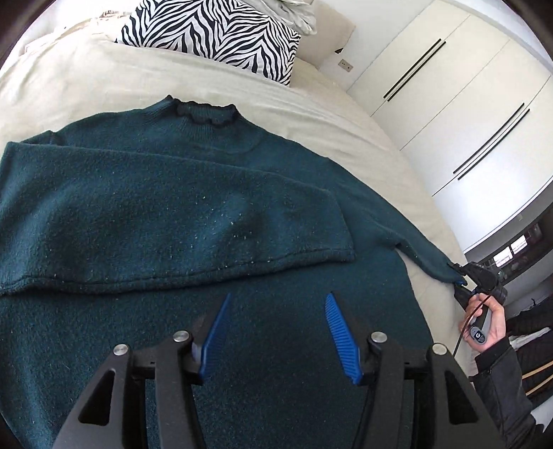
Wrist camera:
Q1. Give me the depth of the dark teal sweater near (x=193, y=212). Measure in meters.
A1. 0.165 m or so.

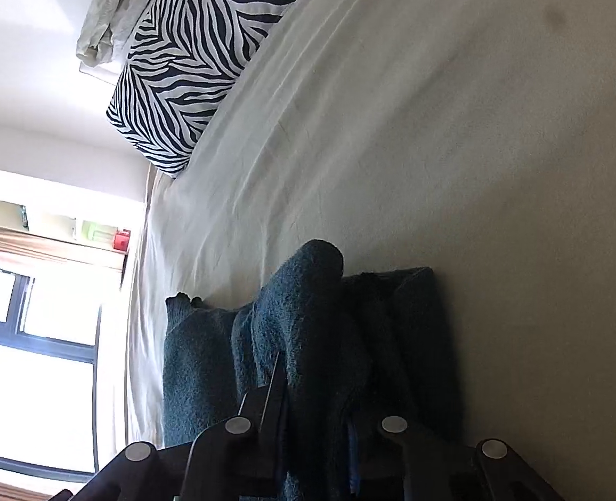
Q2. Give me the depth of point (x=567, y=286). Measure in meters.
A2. 0.069 m or so.

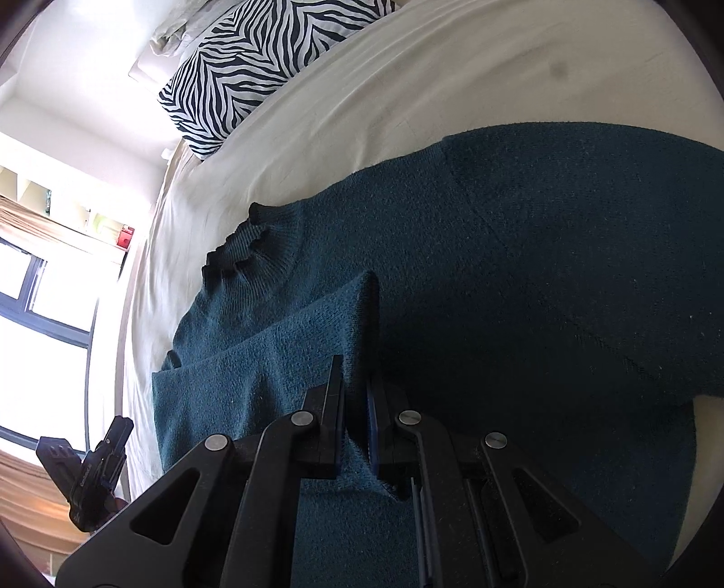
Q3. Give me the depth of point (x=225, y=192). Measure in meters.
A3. 0.352 m or so.

